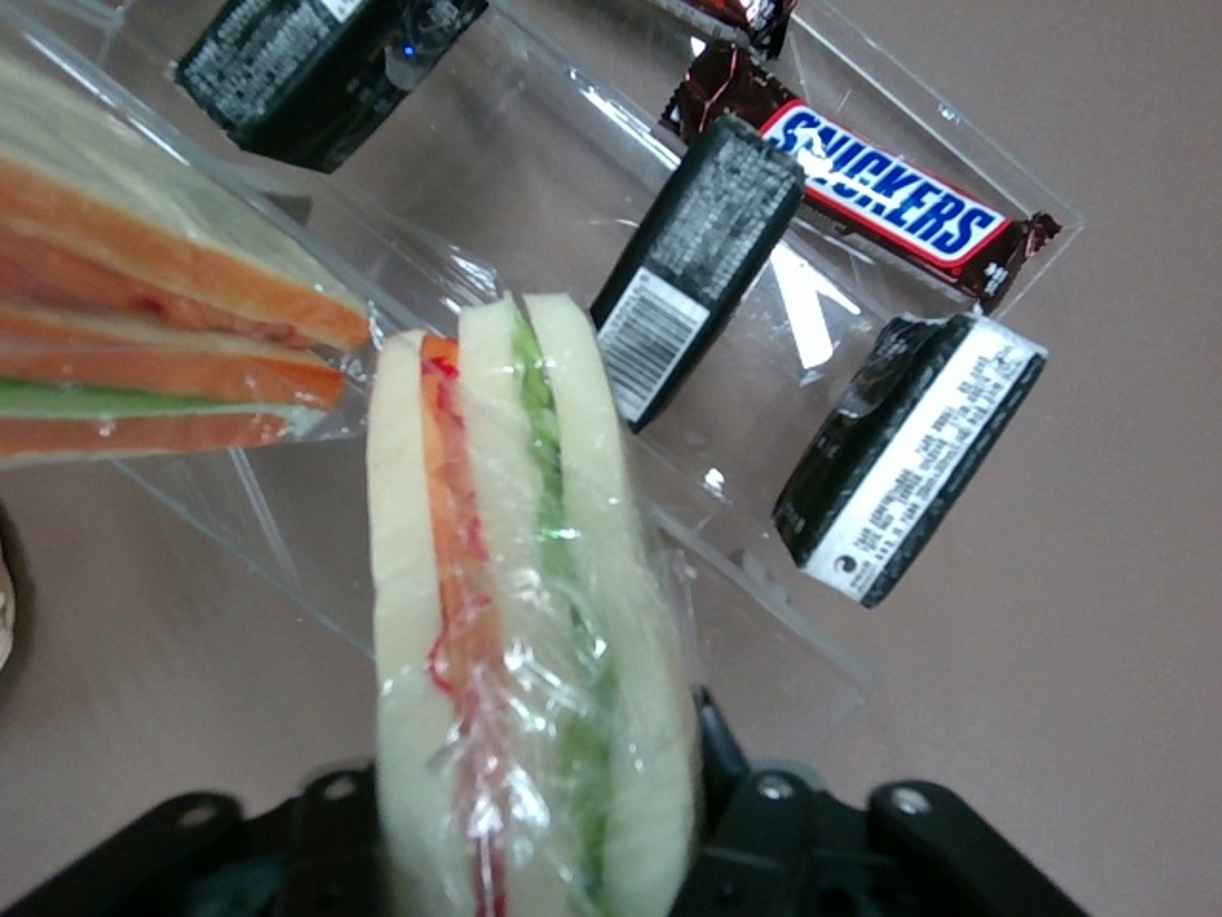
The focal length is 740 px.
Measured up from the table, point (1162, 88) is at 0.0 cm.
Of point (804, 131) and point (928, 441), point (928, 441) is higher.
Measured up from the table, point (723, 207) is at 14.1 cm.
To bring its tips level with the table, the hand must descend 17.6 cm.
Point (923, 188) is 4.9 cm above the table.
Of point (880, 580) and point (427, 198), point (427, 198) is lower.
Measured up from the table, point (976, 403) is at 14.0 cm.
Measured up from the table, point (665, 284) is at 14.0 cm.
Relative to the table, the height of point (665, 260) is 14.1 cm.
